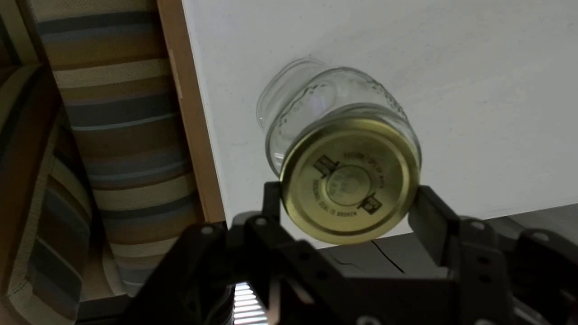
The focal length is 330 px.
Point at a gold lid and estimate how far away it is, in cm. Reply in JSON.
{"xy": [350, 172], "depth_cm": 15.8}
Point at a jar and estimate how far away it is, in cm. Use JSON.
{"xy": [344, 154], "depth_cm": 15.6}
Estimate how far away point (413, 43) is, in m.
0.31
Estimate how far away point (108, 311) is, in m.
0.63
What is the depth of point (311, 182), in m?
0.16
